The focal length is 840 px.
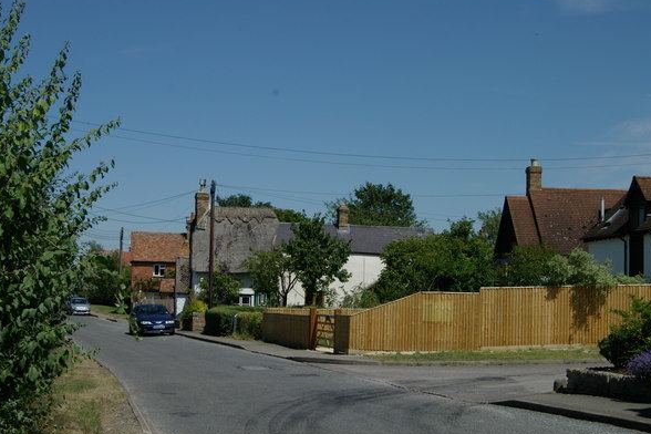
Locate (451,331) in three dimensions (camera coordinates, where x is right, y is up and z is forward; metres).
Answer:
(4.42, -4.03, 29.48)

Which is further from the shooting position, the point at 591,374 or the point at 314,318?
the point at 314,318

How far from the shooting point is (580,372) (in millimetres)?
16536

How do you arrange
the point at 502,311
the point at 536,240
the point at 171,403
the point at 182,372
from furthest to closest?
the point at 536,240 > the point at 502,311 > the point at 182,372 > the point at 171,403

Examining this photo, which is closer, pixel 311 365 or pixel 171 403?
pixel 171 403

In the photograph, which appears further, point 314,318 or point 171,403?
point 314,318

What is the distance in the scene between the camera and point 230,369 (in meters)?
23.6

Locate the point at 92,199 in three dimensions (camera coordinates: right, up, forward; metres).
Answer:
(-2.23, 0.16, 8.00)

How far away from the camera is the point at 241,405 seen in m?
15.7

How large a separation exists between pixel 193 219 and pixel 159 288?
13.2 metres

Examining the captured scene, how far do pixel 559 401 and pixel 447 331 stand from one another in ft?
46.3

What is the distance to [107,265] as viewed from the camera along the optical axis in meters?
7.43

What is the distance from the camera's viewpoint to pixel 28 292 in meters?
6.34

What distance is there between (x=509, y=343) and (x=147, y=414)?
1802cm

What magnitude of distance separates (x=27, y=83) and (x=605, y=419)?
10084 millimetres

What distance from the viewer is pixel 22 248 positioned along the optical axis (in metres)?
6.76

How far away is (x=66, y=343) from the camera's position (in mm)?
7398

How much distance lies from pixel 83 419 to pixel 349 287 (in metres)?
45.3

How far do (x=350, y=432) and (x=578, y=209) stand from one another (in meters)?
39.2

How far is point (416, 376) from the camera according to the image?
22077 mm

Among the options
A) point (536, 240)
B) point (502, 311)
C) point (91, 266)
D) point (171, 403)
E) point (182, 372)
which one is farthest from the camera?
point (536, 240)

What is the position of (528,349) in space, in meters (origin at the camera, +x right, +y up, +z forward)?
(7.19, -4.68, 29.68)

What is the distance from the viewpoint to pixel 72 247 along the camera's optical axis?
7.16m
